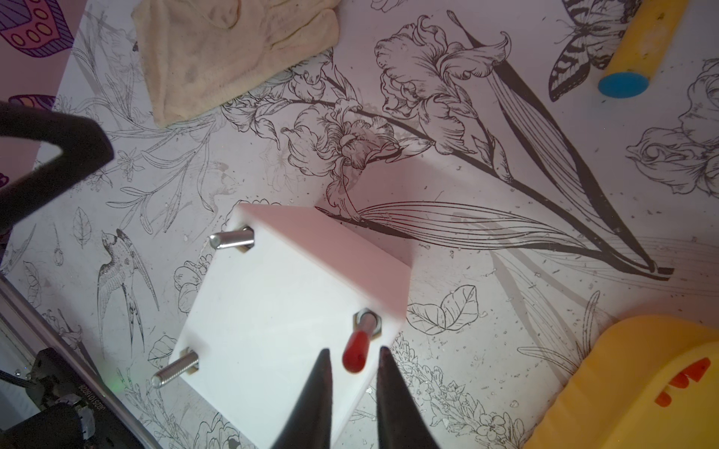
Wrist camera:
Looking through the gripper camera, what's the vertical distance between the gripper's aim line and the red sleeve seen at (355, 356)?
Just 0.004 m up.
